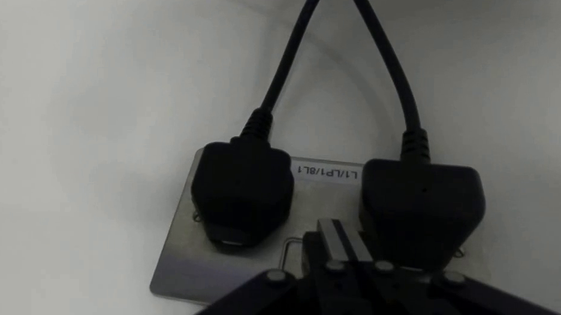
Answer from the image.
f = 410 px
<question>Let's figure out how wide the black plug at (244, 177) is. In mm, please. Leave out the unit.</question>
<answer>50</answer>
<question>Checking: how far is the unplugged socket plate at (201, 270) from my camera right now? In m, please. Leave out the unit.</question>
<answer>0.190</answer>
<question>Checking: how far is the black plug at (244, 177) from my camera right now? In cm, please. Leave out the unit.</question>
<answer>18.9</answer>
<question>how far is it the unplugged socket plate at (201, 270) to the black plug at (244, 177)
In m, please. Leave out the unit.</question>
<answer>0.047</answer>
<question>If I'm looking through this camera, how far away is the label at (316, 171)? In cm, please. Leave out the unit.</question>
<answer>21.6</answer>
